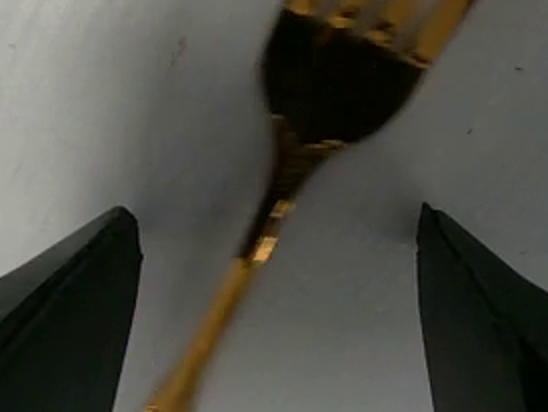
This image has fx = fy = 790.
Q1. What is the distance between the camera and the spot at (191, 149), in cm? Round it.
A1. approximately 14 cm

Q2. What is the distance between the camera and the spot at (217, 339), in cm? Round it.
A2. approximately 17 cm

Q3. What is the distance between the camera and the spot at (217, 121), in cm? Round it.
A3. approximately 14 cm

